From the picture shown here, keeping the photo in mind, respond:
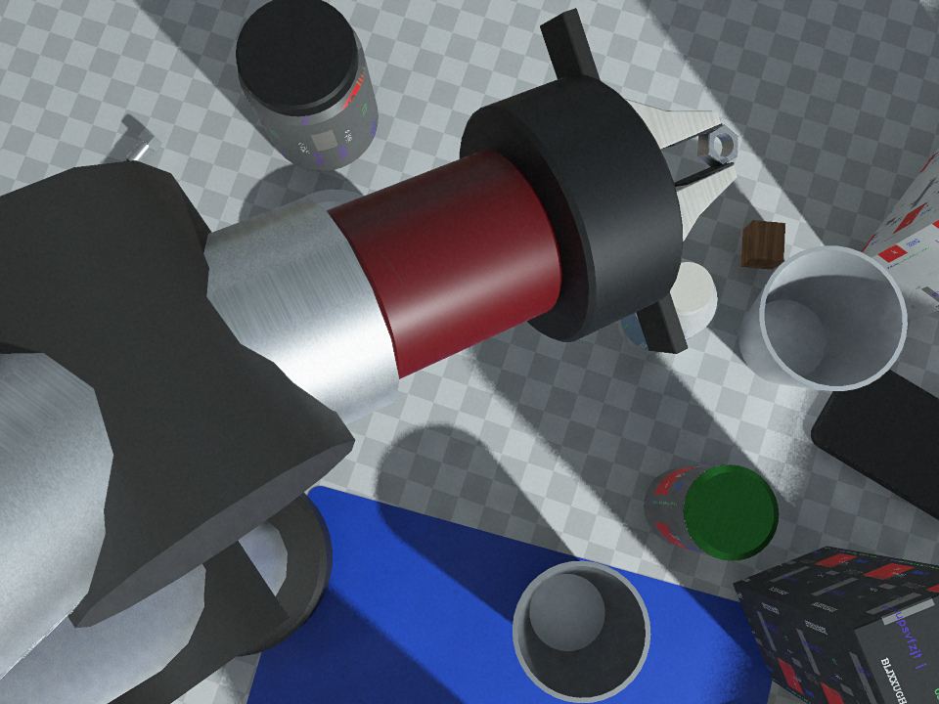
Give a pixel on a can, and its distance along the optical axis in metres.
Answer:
[713,510], 0.533 metres

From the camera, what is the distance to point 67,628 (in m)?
0.297

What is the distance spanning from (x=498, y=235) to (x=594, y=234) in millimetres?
29

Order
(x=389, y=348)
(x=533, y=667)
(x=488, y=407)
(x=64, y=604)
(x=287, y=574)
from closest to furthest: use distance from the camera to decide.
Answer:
(x=64, y=604) → (x=389, y=348) → (x=533, y=667) → (x=287, y=574) → (x=488, y=407)

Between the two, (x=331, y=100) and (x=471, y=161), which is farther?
(x=331, y=100)

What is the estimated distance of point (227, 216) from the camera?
0.694m

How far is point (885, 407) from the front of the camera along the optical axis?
2.185 feet

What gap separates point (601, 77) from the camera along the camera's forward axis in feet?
2.322

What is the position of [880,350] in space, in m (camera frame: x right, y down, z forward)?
(0.258, -0.001, 0.602)

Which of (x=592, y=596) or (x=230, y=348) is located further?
(x=592, y=596)

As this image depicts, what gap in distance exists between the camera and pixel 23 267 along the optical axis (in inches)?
9.52

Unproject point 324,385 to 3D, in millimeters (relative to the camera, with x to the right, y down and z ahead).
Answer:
(-41, 10, 272)

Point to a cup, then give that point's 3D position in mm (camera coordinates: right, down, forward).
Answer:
[826,322], at (250, -21, 673)

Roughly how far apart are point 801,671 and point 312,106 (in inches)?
17.60

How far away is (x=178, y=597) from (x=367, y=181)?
1.234ft

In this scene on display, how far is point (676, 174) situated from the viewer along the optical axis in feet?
2.289

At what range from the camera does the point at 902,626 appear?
45.1 cm

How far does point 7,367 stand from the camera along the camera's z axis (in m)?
0.234

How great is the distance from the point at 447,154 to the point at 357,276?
1.465 feet
